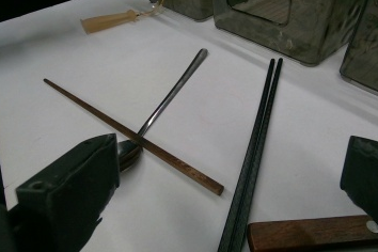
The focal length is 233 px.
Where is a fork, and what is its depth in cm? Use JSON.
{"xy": [322, 234], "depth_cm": 11.5}
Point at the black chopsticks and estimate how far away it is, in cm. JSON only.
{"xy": [254, 151], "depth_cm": 16.4}
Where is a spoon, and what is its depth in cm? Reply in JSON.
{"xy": [163, 106], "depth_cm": 21.2}
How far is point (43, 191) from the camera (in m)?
0.051
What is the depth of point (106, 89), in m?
0.244
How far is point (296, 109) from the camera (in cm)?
18.7
